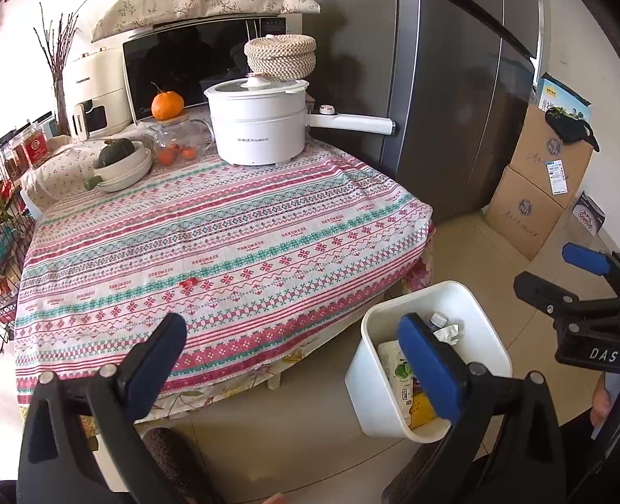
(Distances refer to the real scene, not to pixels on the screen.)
- Compute the norm of the vector from point [284, 139] to point [413, 51]. Use a full sentence.
- Point [413, 51] lies at a distance from point [284, 139] of about 354 mm.
- Which is farther out, the bin or point [303, 394]? Use a full sentence. If something is missing from the image, reply "skip".
- Comparing how far the bin and point [303, 394] are from the camera, the farther is point [303, 394].
- Give the pixel coordinates of the striped tablecloth. If something is missing from the image, reply "skip".
- [228, 241]
- Find the small red scrap. Give the pixel, then the depth in mm. If something is missing from the image, reply "skip".
- [188, 283], 308 mm
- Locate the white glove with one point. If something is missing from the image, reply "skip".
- skip
